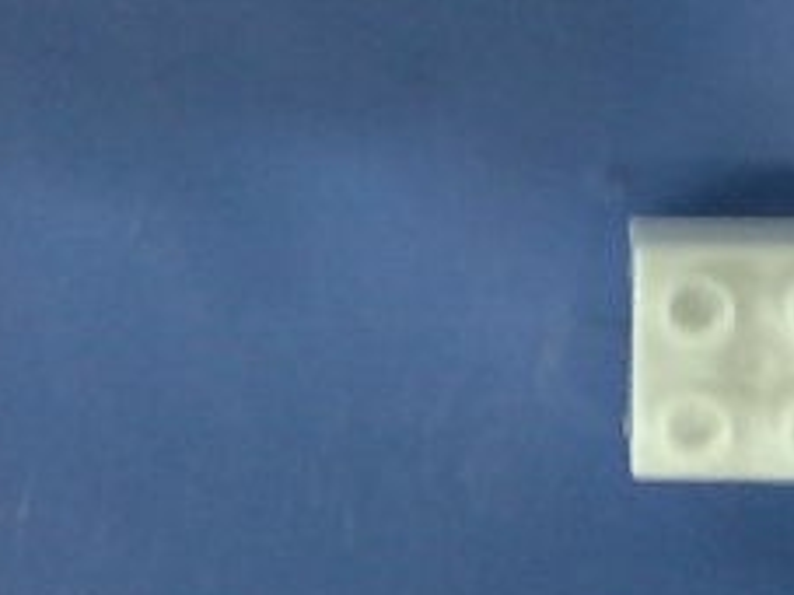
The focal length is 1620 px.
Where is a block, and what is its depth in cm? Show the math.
Location: (757, 316)
Endpoints: (757, 222), (757, 481)
Apparent size = 481 - 222 = 259 px
Actual size ≈ 3.9 cm
Depth = focal length × actual size / apparent size = 1620 × 3.9 / 259 = 24.4 cm
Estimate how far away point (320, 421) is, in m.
0.255
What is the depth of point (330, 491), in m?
0.258
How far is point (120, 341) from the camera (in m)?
0.253
